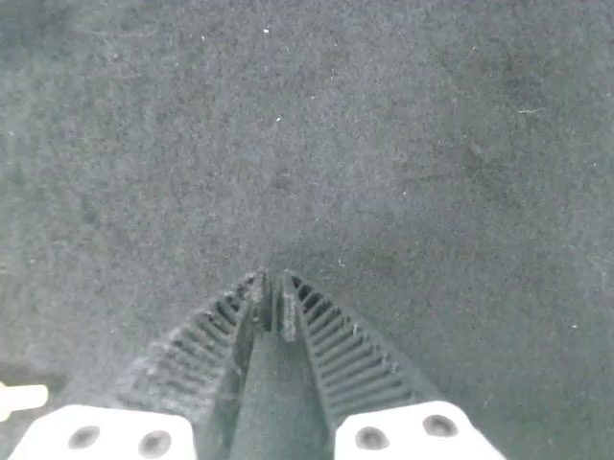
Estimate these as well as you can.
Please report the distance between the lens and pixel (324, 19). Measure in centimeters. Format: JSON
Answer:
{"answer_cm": 13.8}
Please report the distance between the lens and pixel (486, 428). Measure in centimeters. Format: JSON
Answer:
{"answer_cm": 14.1}
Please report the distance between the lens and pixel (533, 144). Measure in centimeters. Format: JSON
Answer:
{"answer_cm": 14.3}
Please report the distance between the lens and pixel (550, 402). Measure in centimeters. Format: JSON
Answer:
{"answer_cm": 14.1}
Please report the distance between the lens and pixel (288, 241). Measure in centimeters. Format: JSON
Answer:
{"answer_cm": 13.8}
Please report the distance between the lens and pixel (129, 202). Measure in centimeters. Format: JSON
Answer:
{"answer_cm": 13.4}
